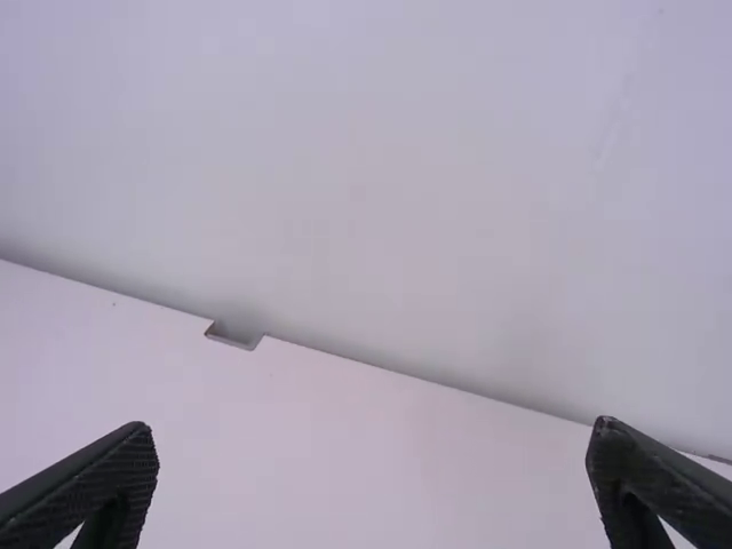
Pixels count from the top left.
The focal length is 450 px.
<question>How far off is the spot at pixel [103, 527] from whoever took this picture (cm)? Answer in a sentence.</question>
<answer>In camera coordinates, the spot at pixel [103, 527] has a depth of 8.2 centimetres.</answer>
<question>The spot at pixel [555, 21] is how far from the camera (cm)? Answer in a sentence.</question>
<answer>The camera sees the spot at pixel [555, 21] at a depth of 34.8 centimetres.</answer>
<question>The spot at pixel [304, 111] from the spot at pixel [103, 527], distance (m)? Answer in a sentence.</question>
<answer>The straight-line distance between the spot at pixel [304, 111] and the spot at pixel [103, 527] is 0.400 metres.</answer>
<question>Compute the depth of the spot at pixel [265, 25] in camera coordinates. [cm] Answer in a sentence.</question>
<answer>The spot at pixel [265, 25] sits 39.7 centimetres from the camera.</answer>
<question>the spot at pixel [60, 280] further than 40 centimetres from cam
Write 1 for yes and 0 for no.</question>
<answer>1</answer>
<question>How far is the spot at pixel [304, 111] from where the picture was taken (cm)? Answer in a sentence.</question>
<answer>Measured from the camera, the spot at pixel [304, 111] is 42.5 centimetres away.</answer>
